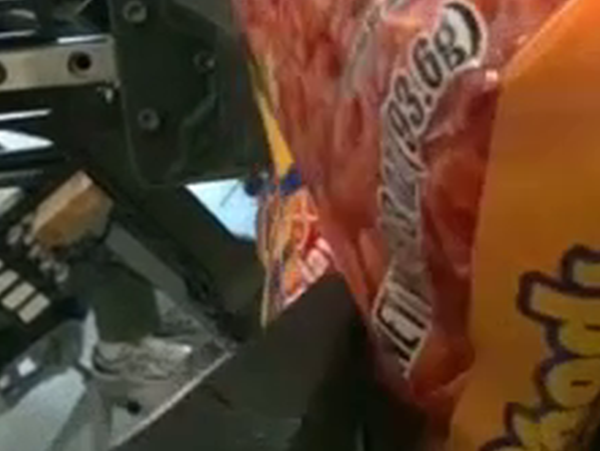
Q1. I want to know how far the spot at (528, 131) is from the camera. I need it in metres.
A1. 0.07m

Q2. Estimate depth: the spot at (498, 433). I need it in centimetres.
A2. 8cm

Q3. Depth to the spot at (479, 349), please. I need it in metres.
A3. 0.08m

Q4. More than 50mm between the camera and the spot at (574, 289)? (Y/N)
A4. Y

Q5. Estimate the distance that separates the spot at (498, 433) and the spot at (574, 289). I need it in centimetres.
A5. 2cm

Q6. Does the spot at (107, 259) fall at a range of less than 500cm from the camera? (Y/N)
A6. Y

